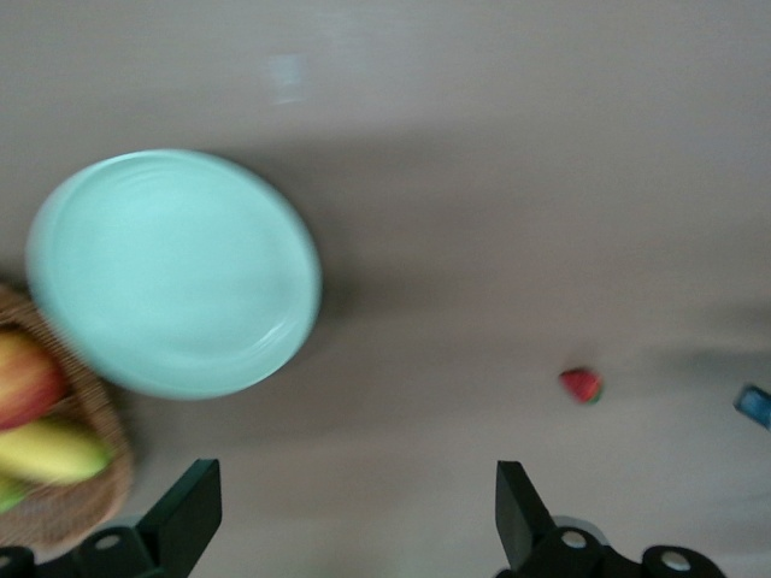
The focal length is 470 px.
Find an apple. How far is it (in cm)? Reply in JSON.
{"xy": [19, 378], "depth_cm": 33.6}
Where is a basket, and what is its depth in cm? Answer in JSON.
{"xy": [68, 499], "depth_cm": 43.5}
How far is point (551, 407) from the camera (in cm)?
46.3
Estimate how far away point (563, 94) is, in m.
0.340
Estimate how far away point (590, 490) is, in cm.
51.8
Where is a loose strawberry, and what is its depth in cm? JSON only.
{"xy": [582, 383], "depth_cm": 43.2}
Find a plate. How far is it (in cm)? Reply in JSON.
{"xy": [176, 271], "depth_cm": 36.3}
